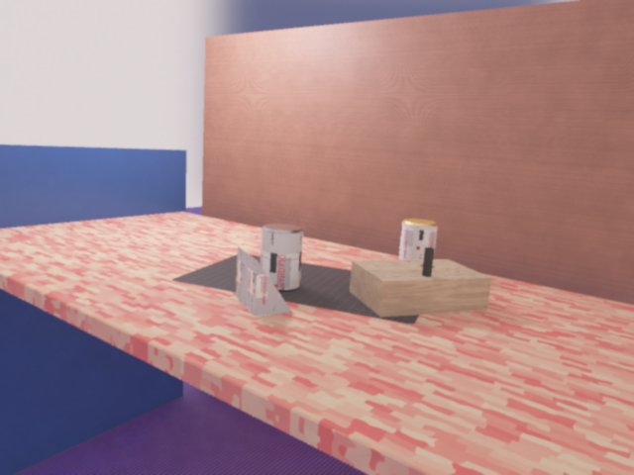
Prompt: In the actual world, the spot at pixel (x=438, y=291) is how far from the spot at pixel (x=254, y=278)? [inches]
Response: 12 inches

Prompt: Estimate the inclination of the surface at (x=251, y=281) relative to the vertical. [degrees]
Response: 0 deg

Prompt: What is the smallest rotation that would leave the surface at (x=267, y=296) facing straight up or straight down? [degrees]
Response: 90 deg

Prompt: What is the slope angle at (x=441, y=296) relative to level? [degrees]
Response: 90 deg

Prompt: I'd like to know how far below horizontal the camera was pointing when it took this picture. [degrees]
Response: 11 deg

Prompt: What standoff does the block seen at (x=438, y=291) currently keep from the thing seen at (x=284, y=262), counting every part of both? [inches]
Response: 4 inches

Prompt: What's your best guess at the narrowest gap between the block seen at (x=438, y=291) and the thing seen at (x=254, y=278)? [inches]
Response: 5 inches

